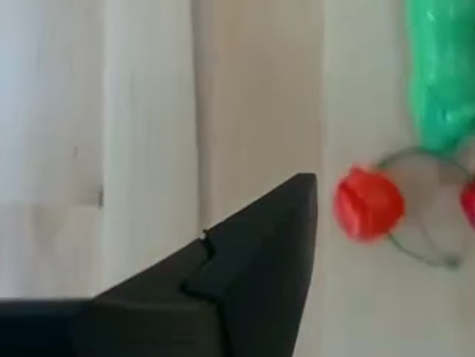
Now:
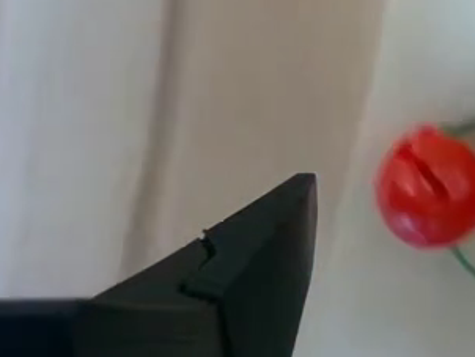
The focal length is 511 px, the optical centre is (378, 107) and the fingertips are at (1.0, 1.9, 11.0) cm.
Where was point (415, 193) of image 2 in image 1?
[352, 209]
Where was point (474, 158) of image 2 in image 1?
[388, 182]
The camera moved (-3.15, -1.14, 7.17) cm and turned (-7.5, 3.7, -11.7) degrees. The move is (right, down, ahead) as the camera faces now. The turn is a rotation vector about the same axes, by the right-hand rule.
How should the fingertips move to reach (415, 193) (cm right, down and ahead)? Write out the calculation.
In image 1: (352, 209)
Lens distortion: small
Corrected for the turn = (352, 209) rotated by (7.5, -3.7, 11.7) degrees = (306, 131)
Disparity in x = 306 - 415 = -109 px
Pixels from centre = 306 - 378 = -72 px
Depth = (focal length × move right - pixels from centre × move ahead) / disparity = (511 × (-3.15) - (-72) × 7.17) / (-109) = (-1609.65 - (-516.24)) / (-109) = -1093.41 / (-109) = 10.0 cm
Right of the camera = (x - centre x) × depth / focal length = (415 - 378) × 10.0 / 511 = 0.7 cm
Down from the camera = (y - centre y) × depth / focal length = (193 - 107) × 10.0 / 511 = 1.7 cm
From the fingertips = (right, down, depth) - fingertips = (0.7, 1.7, 10.0) - (1.0, 1.9, 11.0) = (-0.3, -0.2, -1.0) cm
Between the fingers? yes
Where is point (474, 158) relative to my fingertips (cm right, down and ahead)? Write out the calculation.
In image 1: (388, 182)
Lens distortion: small
Corrected for the turn = (388, 182) rotated by (7.5, -3.7, 11.7) degrees = (347, 112)
Disparity in x = 347 - 474 = -127 px
Pixels from centre = 347 - 378 = -31 px
Depth = (focal length × move right - pixels from centre × move ahead) / disparity = (511 × (-3.15) - (-31) × 7.17) / (-127) = (-1609.65 - (-222.27)) / (-127) = -1387.38 / (-127) = 10.9 cm
Right of the camera = (x - centre x) × depth / focal length = (474 - 378) × 10.9 / 511 = 2.0 cm
Down from the camera = (y - centre y) × depth / focal length = (158 - 107) × 10.9 / 511 = 1.1 cm
From the fingertips = (right, down, depth) - fingertips = (2.0, 1.1, 10.9) - (1.0, 1.9, 11.0) = (1.0, -0.8, -0.1) cm
Between the fingers? yes
